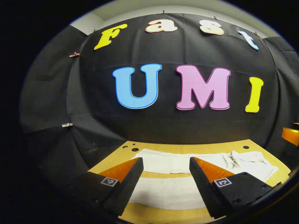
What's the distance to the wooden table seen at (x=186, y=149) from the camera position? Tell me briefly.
I'd estimate 629 millimetres.
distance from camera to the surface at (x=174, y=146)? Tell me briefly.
The camera is 686 millimetres from the surface at (x=174, y=146).
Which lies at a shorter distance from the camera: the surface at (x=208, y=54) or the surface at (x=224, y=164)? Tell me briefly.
Going with the surface at (x=224, y=164).
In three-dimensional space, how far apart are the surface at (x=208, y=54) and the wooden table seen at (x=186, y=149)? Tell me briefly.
Approximately 733 millimetres.
